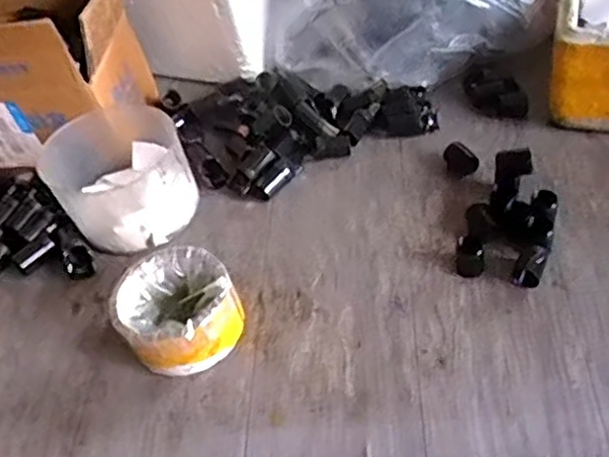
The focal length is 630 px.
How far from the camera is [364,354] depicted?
47.3 centimetres

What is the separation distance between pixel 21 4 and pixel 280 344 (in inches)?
17.05

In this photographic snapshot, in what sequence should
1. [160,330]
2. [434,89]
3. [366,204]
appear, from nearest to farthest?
[160,330]
[366,204]
[434,89]

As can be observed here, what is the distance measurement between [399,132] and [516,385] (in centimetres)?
29.5

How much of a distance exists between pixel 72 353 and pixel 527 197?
0.39 meters

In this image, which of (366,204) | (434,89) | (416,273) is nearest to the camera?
(416,273)

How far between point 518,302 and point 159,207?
1.055 feet

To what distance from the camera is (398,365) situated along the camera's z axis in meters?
0.46

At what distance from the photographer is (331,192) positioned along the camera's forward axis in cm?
59.8

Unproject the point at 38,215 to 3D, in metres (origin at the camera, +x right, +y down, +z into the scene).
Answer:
(-0.235, -0.011, 0.615)

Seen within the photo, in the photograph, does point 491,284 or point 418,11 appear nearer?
point 491,284

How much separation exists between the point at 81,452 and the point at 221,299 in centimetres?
14.2

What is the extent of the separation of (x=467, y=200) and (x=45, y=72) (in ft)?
1.24

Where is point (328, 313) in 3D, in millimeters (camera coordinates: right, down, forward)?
(20, 67, 501)

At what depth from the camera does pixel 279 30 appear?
27.46 inches

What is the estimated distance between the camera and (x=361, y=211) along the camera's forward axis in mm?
571

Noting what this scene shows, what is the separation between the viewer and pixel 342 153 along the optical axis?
62.4cm

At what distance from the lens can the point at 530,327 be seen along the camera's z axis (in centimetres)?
45.6

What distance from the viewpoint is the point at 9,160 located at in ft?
2.17

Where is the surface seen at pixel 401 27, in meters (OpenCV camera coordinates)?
(0.098, -0.198, 0.630)

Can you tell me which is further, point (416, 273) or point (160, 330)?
point (416, 273)

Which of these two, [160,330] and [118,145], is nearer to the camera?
[160,330]

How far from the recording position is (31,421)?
19.27 inches
